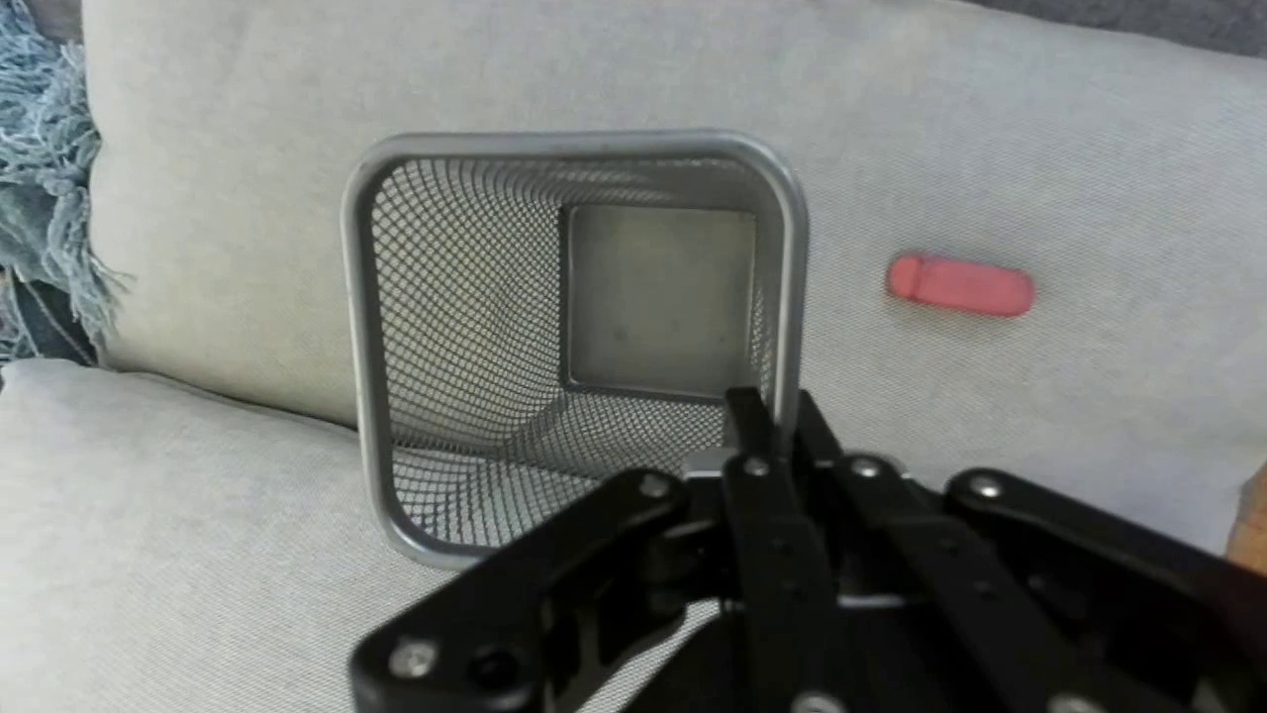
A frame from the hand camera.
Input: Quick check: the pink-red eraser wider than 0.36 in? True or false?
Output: True.
